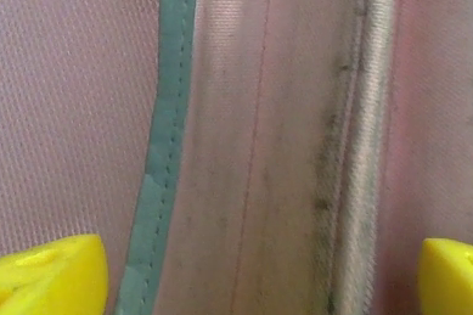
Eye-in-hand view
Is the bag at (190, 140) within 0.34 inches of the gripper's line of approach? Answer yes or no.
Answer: No
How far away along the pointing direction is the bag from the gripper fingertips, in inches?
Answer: 1.3
